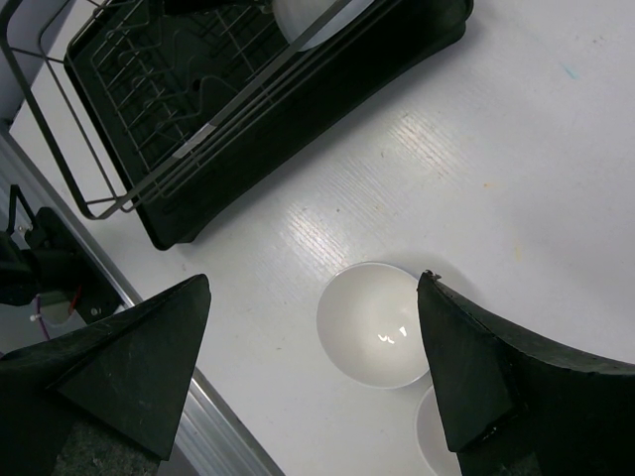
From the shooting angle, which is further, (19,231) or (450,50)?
(19,231)

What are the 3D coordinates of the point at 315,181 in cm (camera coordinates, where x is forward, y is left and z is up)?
(43.9, 1.1, 6.1)

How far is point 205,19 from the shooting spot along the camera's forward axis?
1.384 feet

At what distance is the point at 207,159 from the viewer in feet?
1.407

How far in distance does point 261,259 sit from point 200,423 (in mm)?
238

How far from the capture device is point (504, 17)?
36.5cm

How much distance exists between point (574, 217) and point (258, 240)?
0.329 meters

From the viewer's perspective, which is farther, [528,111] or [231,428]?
[231,428]

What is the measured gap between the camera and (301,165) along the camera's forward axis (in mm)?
444

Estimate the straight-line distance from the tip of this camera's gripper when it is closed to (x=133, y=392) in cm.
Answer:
7.3

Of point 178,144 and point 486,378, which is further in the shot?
point 178,144

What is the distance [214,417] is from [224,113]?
0.388 meters

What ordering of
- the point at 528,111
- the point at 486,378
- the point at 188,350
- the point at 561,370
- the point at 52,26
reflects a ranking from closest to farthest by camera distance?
the point at 561,370 → the point at 486,378 → the point at 188,350 → the point at 528,111 → the point at 52,26

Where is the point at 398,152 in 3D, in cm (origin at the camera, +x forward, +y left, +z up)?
(40.6, -7.6, 8.7)

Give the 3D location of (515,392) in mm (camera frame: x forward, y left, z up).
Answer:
(71, -35, -29)

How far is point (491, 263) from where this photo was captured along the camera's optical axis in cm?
38.0

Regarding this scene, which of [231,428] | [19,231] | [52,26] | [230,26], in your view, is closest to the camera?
[230,26]

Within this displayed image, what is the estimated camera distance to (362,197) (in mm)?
422

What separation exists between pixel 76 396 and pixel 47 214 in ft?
2.076

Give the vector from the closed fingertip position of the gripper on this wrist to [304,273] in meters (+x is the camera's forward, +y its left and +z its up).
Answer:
(0.300, 0.019, -0.024)

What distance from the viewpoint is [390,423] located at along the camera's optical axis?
422 mm

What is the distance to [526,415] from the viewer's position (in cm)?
6.7

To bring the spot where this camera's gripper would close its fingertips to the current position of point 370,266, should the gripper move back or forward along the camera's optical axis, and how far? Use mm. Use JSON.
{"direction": "forward", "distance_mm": 226}

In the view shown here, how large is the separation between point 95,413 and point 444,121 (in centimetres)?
38.2

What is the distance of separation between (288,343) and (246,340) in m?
0.057

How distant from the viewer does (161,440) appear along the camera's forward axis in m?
0.107

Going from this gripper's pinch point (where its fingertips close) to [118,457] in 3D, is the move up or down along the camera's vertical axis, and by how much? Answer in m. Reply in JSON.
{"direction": "down", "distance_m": 0.031}
